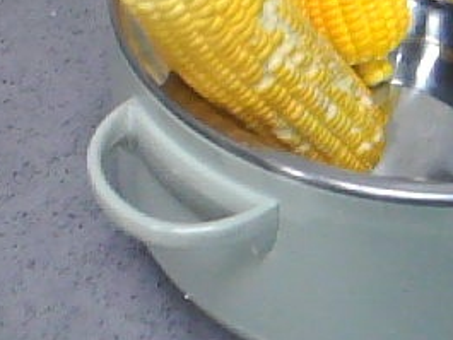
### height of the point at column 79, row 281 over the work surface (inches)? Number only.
0.0

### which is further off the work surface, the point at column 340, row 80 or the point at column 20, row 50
point at column 340, row 80

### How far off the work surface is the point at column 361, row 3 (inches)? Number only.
4.1

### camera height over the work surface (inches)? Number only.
13.2

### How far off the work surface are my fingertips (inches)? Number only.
9.0

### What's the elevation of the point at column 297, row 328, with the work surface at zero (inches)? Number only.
2.1

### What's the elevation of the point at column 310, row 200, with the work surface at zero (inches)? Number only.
4.9

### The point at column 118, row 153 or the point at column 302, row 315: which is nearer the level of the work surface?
point at column 302, row 315

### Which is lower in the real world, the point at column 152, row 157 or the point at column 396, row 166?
point at column 396, row 166

